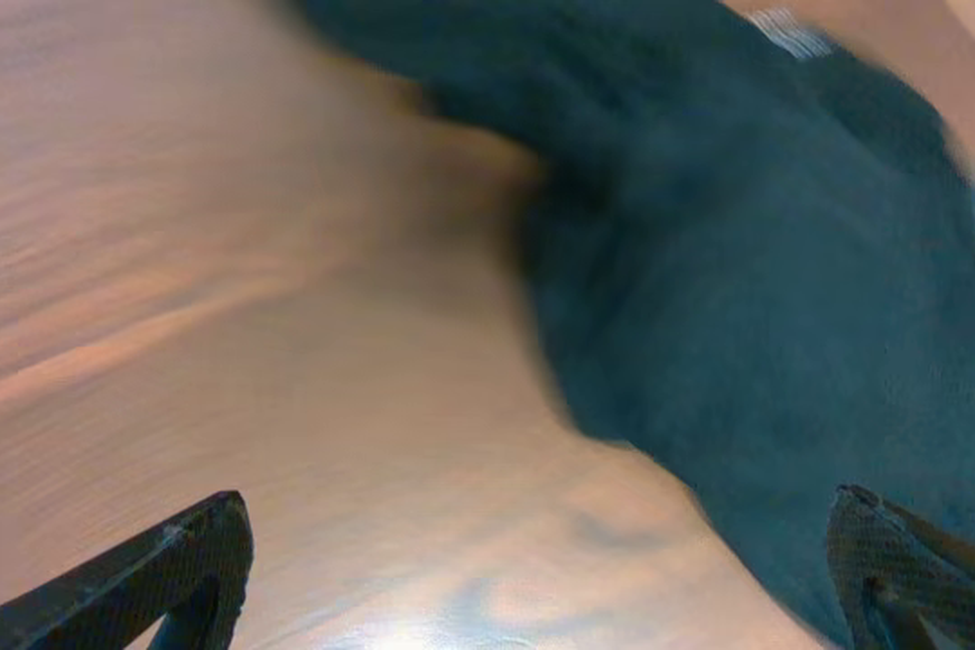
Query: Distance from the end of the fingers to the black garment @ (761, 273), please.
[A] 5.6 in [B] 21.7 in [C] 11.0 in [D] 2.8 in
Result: [C] 11.0 in
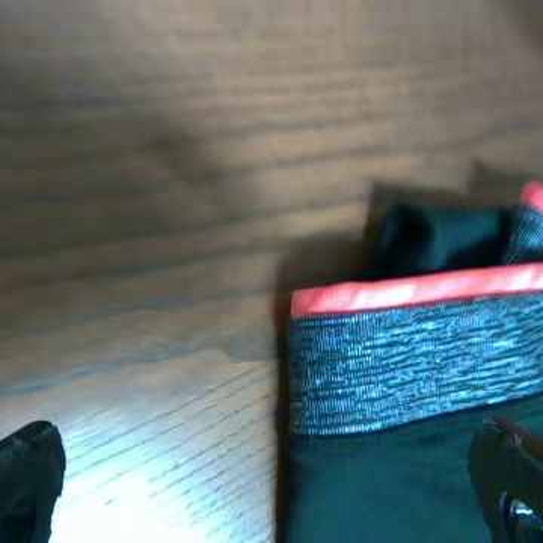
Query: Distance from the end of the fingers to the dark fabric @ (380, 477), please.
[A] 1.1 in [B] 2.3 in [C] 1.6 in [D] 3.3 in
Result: [D] 3.3 in
